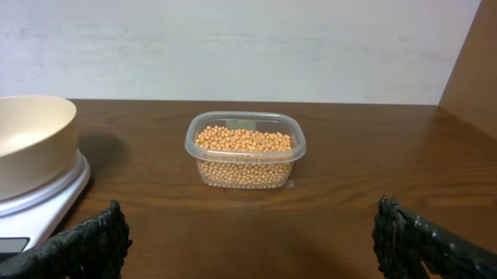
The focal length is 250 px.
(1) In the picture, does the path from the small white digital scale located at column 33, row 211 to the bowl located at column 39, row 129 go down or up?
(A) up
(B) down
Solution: A
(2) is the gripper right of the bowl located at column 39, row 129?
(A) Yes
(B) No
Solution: A
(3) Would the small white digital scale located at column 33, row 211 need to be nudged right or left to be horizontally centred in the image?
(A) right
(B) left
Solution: A
